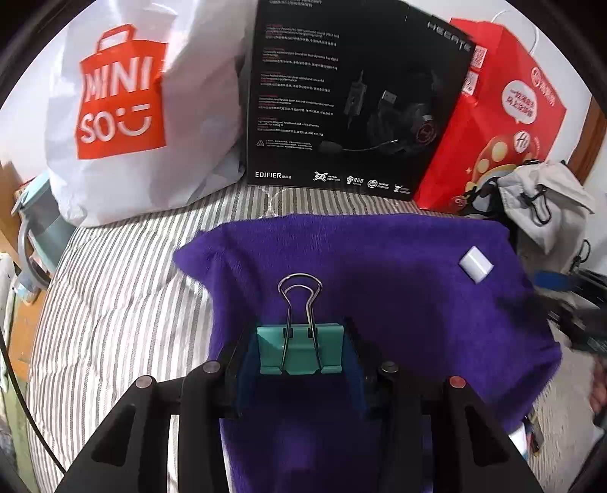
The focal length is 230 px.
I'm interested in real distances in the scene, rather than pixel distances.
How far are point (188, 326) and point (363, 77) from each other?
253mm

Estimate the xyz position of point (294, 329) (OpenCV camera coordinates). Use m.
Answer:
(-0.003, 0.032, 0.108)

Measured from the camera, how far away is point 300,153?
22.0 centimetres

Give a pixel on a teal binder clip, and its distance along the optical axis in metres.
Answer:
[300,351], 0.108 metres

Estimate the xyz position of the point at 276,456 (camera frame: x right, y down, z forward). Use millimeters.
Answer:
(-14, 112, 99)

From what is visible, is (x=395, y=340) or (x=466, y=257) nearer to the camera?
(x=395, y=340)

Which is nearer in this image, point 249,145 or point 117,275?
point 117,275

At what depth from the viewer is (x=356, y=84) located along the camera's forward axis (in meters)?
0.16

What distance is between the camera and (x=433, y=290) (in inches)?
7.46

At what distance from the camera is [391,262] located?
0.655 ft

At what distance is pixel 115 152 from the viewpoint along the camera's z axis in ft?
0.39

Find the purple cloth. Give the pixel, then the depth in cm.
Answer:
[398,303], 17.8 cm

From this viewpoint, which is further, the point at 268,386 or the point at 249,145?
the point at 249,145

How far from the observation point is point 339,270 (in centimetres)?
18.7

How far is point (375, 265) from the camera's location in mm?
195

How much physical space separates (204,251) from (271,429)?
0.393 ft

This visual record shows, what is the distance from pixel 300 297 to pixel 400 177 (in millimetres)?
191

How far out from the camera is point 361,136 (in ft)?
0.67
